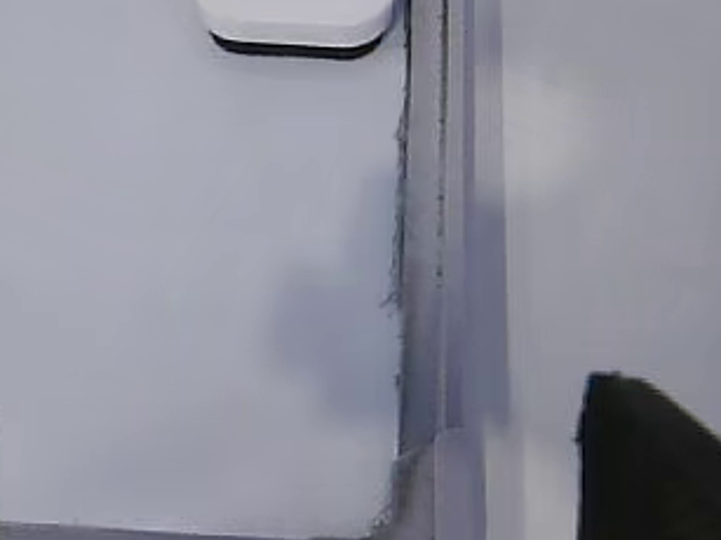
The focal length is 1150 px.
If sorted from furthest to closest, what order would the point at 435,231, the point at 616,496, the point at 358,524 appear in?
the point at 435,231, the point at 358,524, the point at 616,496

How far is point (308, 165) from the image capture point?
1.087 ft

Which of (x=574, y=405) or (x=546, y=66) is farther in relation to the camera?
(x=546, y=66)

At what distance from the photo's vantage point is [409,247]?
12.50 inches

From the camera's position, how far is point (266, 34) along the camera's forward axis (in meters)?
0.331

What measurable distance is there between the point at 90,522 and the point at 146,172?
0.331 ft

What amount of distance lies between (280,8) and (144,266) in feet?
0.273

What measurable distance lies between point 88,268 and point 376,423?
3.59 inches

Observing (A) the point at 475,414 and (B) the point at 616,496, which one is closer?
(B) the point at 616,496

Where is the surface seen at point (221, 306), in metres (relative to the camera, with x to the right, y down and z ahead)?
(-0.038, 0.010, 0.312)

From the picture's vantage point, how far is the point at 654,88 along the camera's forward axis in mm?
351

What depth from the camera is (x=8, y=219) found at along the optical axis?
324mm

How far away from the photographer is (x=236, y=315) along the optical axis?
31.1cm

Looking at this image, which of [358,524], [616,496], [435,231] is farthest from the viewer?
[435,231]

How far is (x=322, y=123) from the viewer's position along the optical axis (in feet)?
1.107

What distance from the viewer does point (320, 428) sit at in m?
0.298

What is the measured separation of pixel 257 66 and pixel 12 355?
0.112m

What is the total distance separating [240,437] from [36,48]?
0.142 metres

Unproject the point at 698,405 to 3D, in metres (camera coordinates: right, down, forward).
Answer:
(0.087, 0.035, 0.309)

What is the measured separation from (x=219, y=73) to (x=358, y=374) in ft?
0.345

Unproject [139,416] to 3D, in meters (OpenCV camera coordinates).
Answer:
(-0.057, 0.038, 0.299)

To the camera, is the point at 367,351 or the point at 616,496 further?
the point at 367,351

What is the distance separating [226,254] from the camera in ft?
1.048
